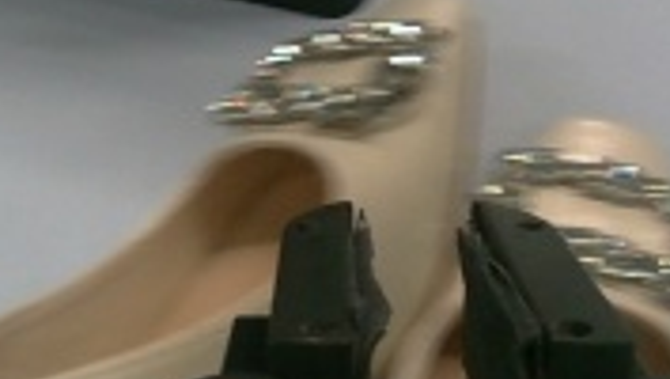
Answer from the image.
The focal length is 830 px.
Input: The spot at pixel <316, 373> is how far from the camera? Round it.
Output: 3 inches
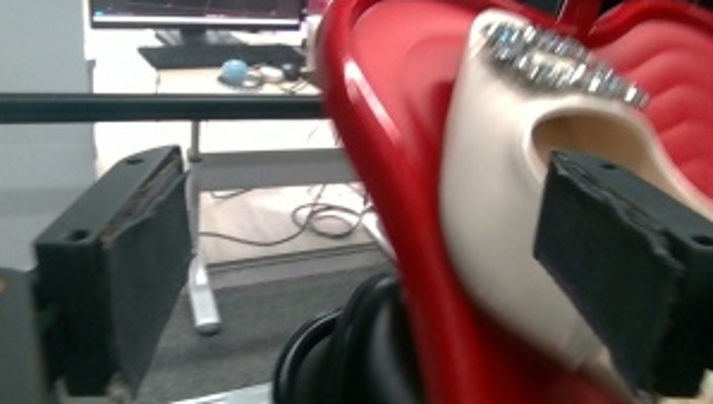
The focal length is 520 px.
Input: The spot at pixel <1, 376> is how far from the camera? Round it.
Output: 2 inches
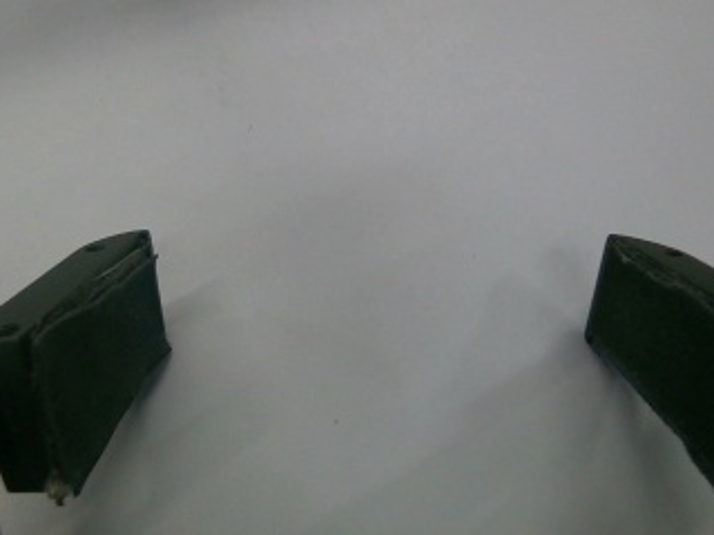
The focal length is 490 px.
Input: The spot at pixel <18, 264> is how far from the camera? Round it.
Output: 4 inches
